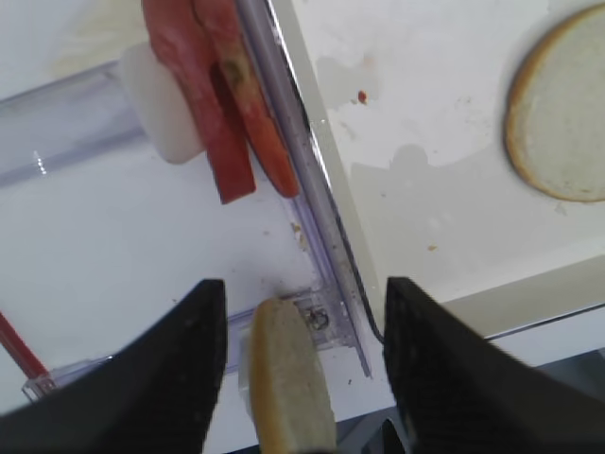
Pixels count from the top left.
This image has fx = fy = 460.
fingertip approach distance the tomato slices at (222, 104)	43 millimetres
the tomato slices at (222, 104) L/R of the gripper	left
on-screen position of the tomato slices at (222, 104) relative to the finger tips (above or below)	above
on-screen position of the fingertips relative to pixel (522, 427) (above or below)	above
